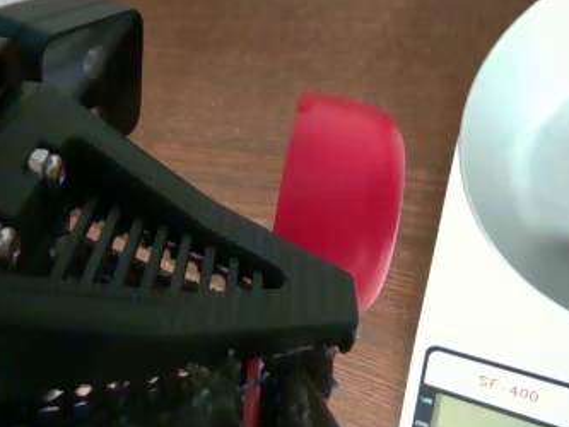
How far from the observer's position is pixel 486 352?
23.2 centimetres

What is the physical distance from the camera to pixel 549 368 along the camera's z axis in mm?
221

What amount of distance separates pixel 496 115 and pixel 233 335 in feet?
0.490

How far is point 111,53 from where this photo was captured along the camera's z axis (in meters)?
0.150

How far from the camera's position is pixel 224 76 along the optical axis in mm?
347

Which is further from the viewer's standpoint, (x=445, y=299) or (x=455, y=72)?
(x=455, y=72)

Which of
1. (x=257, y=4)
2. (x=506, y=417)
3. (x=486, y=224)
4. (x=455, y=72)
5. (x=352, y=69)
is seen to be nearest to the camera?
(x=486, y=224)

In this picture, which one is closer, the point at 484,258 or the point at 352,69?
the point at 484,258

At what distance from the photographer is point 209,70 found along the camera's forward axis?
35.3 centimetres

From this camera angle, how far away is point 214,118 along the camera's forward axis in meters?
0.345

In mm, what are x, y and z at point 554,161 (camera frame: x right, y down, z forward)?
(102, -20, 214)

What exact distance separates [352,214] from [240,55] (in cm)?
25.0

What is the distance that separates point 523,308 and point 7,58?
20.4 cm

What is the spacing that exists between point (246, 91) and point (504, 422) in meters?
0.222

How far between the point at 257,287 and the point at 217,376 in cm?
2.0

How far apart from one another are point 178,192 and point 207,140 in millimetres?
243

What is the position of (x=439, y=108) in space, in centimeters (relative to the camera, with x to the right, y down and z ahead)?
(7.8, -5.3, 28.1)

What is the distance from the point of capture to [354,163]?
120 millimetres

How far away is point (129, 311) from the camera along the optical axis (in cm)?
8.4

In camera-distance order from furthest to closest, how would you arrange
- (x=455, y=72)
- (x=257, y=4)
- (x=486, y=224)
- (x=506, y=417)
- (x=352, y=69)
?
1. (x=257, y=4)
2. (x=352, y=69)
3. (x=455, y=72)
4. (x=506, y=417)
5. (x=486, y=224)

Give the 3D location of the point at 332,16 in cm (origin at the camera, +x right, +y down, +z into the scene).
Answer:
(2.8, -11.4, 31.8)

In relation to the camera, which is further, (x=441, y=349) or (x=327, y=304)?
(x=441, y=349)

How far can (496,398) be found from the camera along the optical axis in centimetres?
23.0
